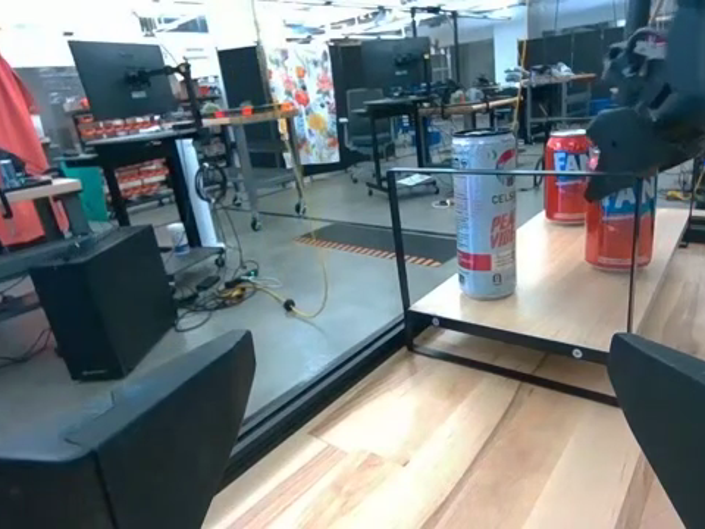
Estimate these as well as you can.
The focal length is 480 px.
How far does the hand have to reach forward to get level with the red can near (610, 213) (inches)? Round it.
Around 15 inches
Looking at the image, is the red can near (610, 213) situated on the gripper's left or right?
Right
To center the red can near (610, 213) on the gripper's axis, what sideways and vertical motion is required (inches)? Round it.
Right 8 inches; down 2 inches
